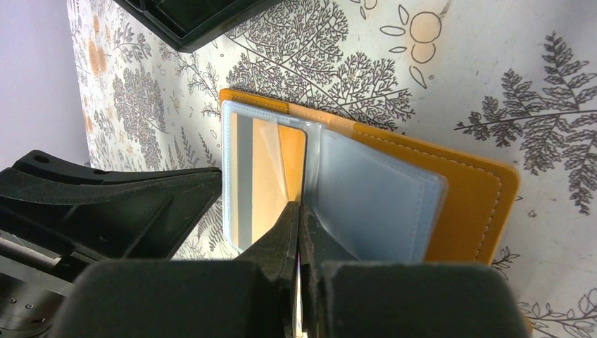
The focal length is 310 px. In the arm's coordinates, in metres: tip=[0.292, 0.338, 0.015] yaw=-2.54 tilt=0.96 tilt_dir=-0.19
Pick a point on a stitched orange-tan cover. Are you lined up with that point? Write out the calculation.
Stitched orange-tan cover: at (481, 179)
Going straight down, the gripper lands at: (313, 204)
Error right in the picture ≈ 0.076 m
Error up in the picture ≈ 0.029 m
Picture right, in the arm's axes = (cos(yaw), sin(yaw)) = (cos(-2.54), sin(-2.54)) = (-0.824, -0.566)
Picture up, in the arm's axes = (-sin(yaw), cos(yaw)) = (0.566, -0.824)
Move = error right · picture right + error up · picture up = 0.076 · (-0.824, -0.566) + 0.029 · (0.566, -0.824) = (-0.046, -0.067) m
New position = tip + move = (0.292, 0.338) + (-0.046, -0.067) = (0.246, 0.271) m
Length of the move = √((-0.046)² + (-0.067)²) = 0.081 m
Lined up (within 0.02 m)? 0.081 ≥ 0.02, so no
